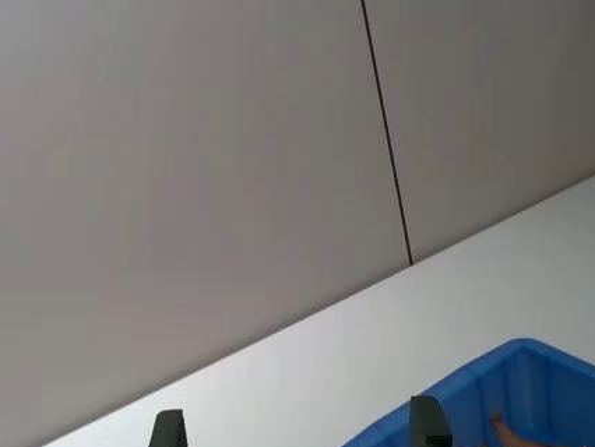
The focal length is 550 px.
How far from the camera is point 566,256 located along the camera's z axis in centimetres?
59.8

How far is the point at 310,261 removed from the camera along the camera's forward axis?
23.40 inches

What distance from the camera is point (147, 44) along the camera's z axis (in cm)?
47.0

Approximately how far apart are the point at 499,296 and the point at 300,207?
21.7cm

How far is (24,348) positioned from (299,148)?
0.318 meters

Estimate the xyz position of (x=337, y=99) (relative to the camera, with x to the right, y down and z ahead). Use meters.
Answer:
(0.040, -0.126, 0.569)

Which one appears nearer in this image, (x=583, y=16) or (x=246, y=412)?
(x=246, y=412)

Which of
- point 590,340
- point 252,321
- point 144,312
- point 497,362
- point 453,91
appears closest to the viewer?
point 497,362

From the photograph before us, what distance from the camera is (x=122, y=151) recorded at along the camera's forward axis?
0.476m

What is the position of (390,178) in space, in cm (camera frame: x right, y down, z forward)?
(10.3, -5.0, 62.2)

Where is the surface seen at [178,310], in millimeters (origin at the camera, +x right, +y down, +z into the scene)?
(-117, 85, 530)

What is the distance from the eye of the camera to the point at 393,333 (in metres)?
0.535

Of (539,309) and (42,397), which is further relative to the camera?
(539,309)

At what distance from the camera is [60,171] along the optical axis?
0.454m

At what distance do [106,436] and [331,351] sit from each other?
0.718ft

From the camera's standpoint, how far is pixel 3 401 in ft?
1.526

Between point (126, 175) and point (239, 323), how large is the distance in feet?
0.632

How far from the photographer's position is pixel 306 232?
1.916 ft

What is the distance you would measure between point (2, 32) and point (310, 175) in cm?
30.5

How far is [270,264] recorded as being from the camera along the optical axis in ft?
1.873

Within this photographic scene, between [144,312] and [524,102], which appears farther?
[524,102]

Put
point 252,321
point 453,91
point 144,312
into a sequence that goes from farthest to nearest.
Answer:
point 453,91 → point 252,321 → point 144,312

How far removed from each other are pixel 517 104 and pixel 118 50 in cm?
47.5
